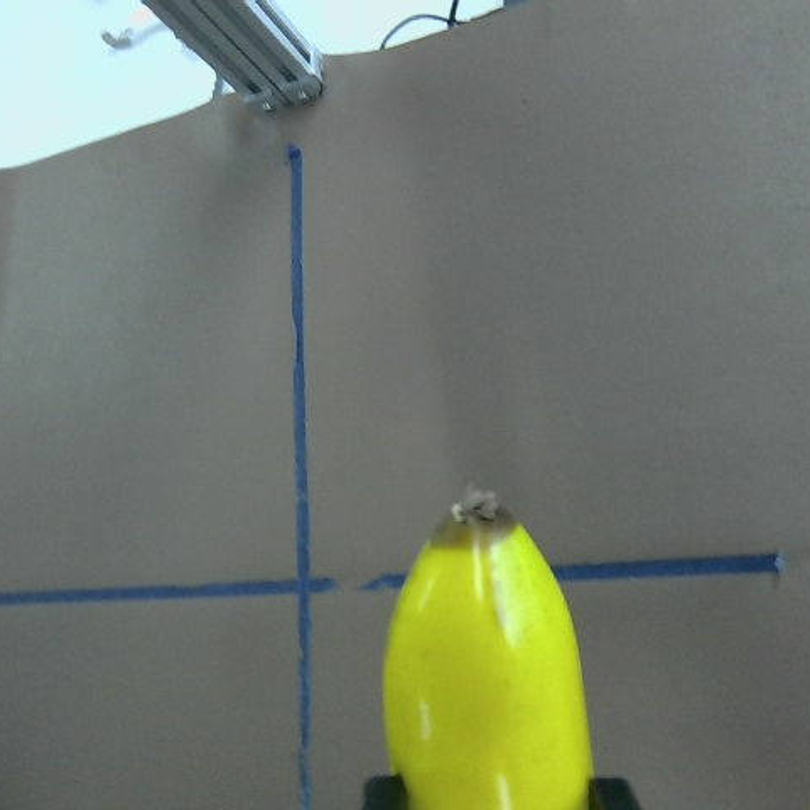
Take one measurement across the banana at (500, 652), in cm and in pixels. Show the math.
Actual size ~ 3.6 cm
Opposite edges: (385, 666), (576, 644)
Apparent size = sqrt((576 - 385)**2 + (666 - 644)**2) = 192 px
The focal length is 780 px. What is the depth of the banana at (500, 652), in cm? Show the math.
Distance = focal length * actual size / apparent size = 780 * 3.6 / 192 = 14.6 cm
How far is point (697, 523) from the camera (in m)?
0.453
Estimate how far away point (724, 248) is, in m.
0.478
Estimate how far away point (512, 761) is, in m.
0.132
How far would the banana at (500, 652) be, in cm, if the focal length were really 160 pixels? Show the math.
Distance = focal length * actual size / apparent size = 160 * 3.6 / 192 = 3.0 cm
